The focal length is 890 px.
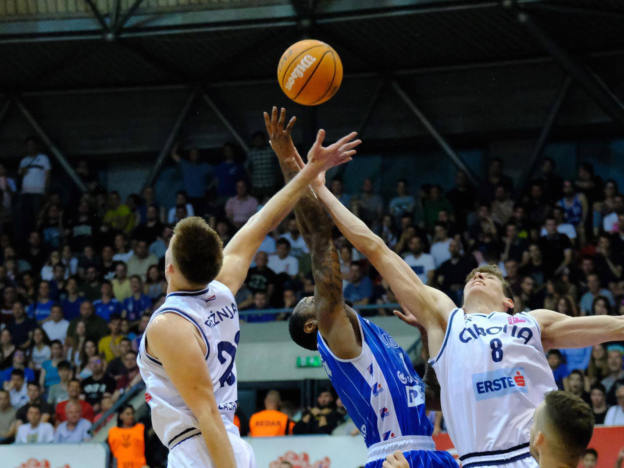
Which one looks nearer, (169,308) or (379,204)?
(169,308)

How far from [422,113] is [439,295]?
14293 mm

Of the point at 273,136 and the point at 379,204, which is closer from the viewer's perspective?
the point at 273,136

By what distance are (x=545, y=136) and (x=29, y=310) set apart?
10774 mm

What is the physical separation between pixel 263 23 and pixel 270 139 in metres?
11.7

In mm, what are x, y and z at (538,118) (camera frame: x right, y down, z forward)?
(4749, -2425, 18617)

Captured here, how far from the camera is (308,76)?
6.73 meters

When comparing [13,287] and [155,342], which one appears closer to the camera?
[155,342]

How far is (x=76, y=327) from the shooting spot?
15.4 meters

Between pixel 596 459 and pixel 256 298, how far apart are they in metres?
6.92

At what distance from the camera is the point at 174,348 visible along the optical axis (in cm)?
418

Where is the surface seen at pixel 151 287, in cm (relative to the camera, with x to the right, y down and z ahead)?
(-290, 97, 1593)

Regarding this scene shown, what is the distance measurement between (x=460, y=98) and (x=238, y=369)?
8039 millimetres

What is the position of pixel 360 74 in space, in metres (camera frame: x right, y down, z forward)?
(1.06, -3.50, 19.51)

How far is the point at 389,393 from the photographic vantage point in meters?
5.44

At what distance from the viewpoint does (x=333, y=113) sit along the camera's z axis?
20.3 metres

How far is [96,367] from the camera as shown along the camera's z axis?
47.3 ft

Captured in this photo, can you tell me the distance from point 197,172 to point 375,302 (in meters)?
5.83

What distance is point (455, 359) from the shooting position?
5064mm

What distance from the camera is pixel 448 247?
49.6ft

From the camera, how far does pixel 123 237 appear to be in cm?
1752

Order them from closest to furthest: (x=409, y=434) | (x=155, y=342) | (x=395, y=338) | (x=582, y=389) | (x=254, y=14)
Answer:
(x=155, y=342) < (x=409, y=434) < (x=582, y=389) < (x=395, y=338) < (x=254, y=14)

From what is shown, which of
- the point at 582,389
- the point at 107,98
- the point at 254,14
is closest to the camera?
the point at 582,389
